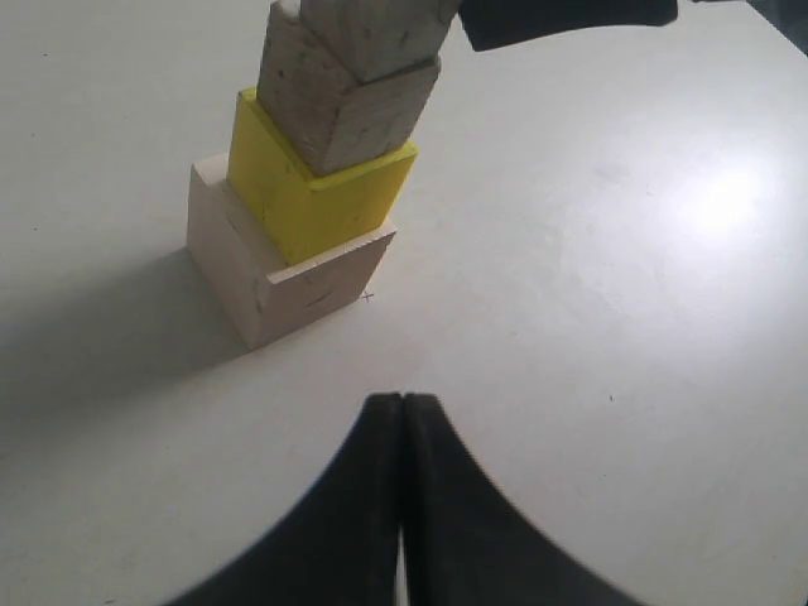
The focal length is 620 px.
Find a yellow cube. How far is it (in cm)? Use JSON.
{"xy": [309, 213], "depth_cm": 26.9}
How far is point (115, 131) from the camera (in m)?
0.413
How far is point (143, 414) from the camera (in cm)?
32.6
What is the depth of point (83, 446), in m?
0.310
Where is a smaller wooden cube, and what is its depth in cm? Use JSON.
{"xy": [270, 297], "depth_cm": 30.5}
